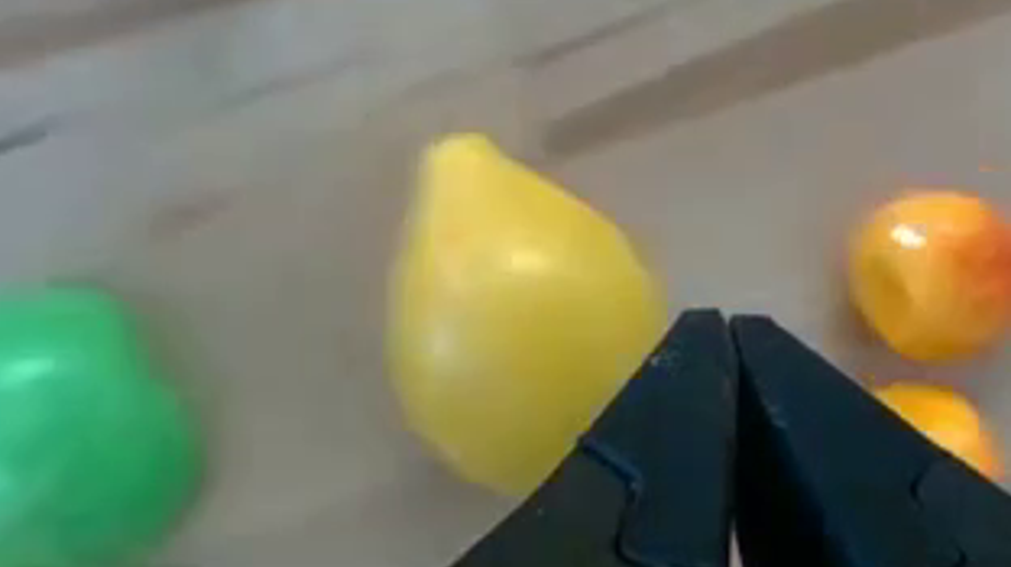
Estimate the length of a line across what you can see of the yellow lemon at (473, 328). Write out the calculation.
True span ~ 4.1 cm
Edges: (405, 411), (579, 201)
Span in the image = sqrt((579 - 405)**2 + (411 - 201)**2) = 273 px
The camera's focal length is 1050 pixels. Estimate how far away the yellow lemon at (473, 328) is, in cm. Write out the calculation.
Depth = focal length * true span / span in the image = 1050 * 4.1 / 273 = 15.8 cm
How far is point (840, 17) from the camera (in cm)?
20.4
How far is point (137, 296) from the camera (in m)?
0.175
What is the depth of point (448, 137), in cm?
18.8
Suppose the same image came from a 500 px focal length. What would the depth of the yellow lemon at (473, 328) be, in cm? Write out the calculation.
Depth = focal length * true span / span in the image = 500 * 4.1 / 273 = 7.5 cm
